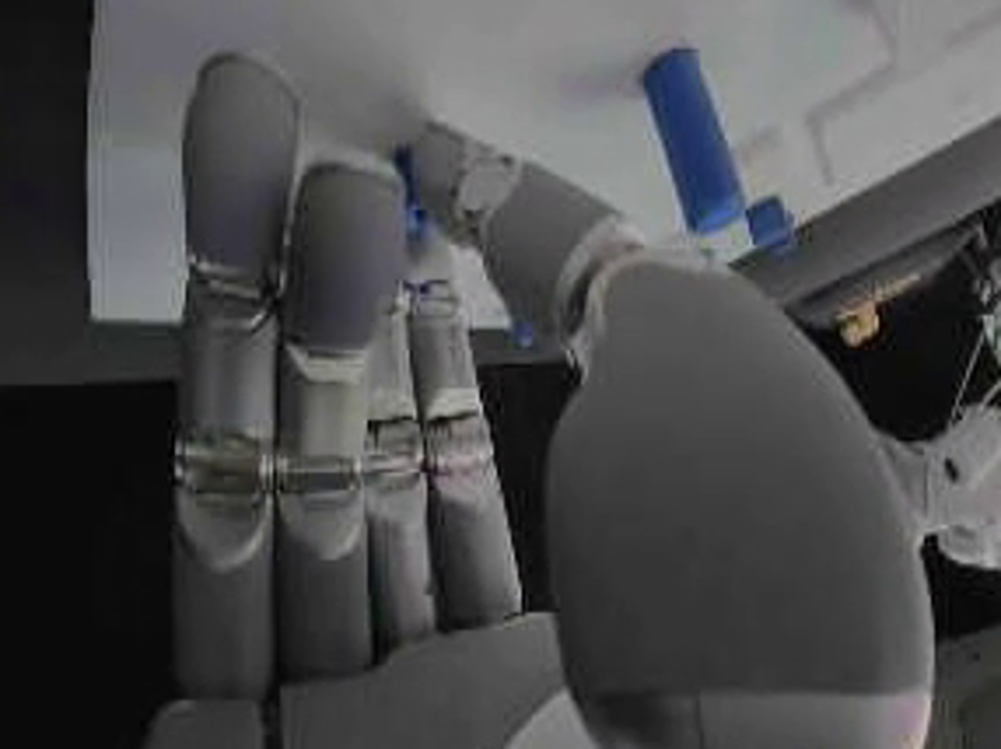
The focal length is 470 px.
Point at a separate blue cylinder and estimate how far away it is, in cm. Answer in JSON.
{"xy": [698, 155], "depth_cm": 10.4}
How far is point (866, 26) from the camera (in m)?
0.120
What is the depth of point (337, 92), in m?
0.095
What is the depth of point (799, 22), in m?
0.116
